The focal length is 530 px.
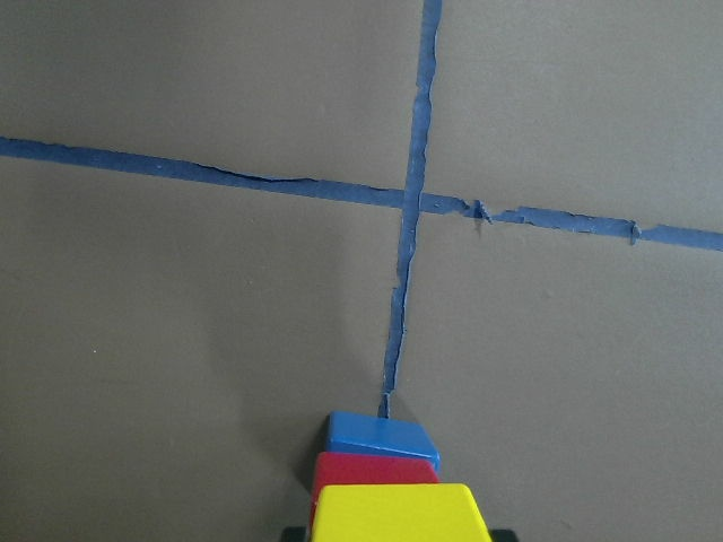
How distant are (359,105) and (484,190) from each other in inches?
3.21

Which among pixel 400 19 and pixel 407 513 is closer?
pixel 407 513

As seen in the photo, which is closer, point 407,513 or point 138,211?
point 407,513

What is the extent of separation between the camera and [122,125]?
0.902 ft

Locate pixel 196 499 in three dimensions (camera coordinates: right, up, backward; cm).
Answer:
(-8.7, -11.8, -27.5)

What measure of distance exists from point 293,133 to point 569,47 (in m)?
0.161

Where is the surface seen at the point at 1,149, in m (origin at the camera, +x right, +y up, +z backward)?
(-0.186, 0.065, -0.271)

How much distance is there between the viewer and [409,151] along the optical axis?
0.285m

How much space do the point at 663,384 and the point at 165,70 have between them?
32.0 cm

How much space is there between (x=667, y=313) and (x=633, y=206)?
0.206 feet

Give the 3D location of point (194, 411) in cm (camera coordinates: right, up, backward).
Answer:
(-8.8, -7.2, -27.6)

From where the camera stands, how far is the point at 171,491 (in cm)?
27.4

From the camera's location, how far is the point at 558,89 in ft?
0.953

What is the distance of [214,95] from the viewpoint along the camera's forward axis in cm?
27.8

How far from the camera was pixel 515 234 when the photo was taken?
0.944ft

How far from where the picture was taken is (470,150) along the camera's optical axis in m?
0.287

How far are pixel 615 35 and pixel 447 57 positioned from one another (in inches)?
3.79

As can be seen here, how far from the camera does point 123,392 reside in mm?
274

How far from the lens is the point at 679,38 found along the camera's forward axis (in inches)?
11.65

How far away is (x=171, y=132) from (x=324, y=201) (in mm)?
88

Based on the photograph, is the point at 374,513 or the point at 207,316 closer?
the point at 374,513
